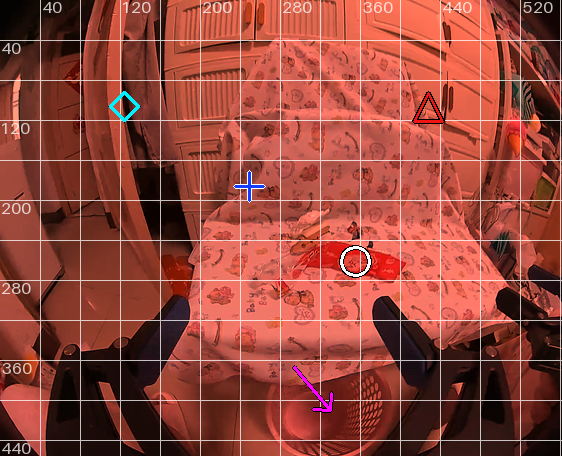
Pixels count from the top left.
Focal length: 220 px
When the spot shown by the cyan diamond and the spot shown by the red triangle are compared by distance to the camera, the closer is the spot shown by the cyan diamond.
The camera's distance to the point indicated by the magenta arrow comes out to 16.6 in.
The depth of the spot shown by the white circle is 11.0 in.
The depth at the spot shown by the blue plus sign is 14.5 in.
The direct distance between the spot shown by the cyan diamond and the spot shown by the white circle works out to 29.1 in.
